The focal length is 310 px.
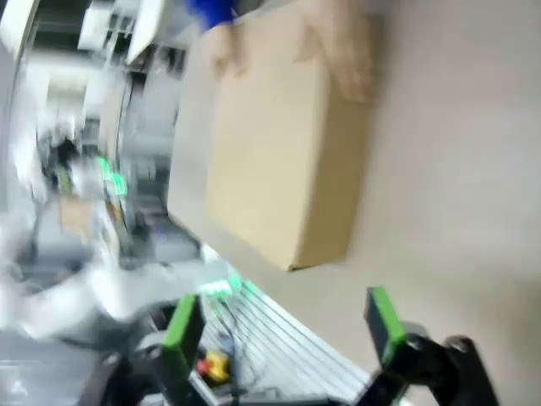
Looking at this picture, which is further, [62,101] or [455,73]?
[62,101]

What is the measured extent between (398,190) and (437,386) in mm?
304

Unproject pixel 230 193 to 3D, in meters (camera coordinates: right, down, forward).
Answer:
(-0.061, -0.015, 0.467)

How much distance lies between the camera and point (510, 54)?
23.2cm

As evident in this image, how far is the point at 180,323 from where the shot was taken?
0.113m

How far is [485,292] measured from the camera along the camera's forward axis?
26.5cm

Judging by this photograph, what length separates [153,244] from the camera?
230.8 cm

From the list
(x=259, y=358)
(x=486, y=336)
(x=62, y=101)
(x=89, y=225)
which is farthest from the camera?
(x=62, y=101)

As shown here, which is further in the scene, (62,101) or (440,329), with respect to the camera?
(62,101)

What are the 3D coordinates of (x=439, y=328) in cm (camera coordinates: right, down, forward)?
(20.1, 14.8, 30.5)

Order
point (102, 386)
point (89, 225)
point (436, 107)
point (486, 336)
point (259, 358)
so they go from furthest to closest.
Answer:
1. point (89, 225)
2. point (259, 358)
3. point (436, 107)
4. point (486, 336)
5. point (102, 386)

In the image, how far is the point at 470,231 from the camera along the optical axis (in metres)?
0.285

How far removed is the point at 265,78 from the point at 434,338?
0.406m

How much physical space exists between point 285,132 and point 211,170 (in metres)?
0.193

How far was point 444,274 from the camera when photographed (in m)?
0.306

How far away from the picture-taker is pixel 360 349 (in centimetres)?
39.1

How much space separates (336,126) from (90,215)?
9.916 ft

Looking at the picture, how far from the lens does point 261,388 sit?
78.0 cm

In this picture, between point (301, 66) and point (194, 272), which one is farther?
point (194, 272)

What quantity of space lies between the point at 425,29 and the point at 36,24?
5598 mm

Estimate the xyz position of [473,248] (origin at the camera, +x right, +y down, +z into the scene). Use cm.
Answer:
(22.1, 4.8, 28.1)

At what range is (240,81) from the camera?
1.493 feet

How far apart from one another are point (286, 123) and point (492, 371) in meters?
0.390
